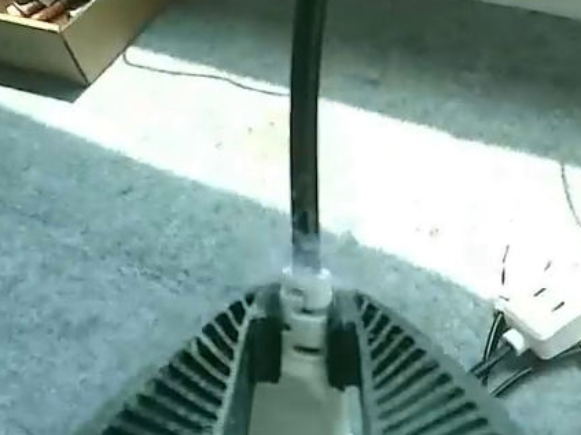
[request] Could you estimate how far the carpet located at [61, 205] is from the camera (cm)?
[reply] 38.2 centimetres
[request] distance camera the white socket block located at [552, 313]
Report lengths in cm.
[reply] 26.8 centimetres
[request] camera to the surface at [89, 309] distance pls
Report lengths in cm.
[reply] 33.5 centimetres
[request] Which is closer to where the photo was taken from, the surface at [434, 121] or the white plug located at [302, 398]?
[reply] the white plug located at [302, 398]
[request] What's the camera depth reading for the surface at [7, 206] (cm)?
[reply] 38.9 centimetres
[request] Work out how far the surface at [523, 113] is from the camera's viewpoint. Report lengths in cm.
[reply] 36.9 centimetres
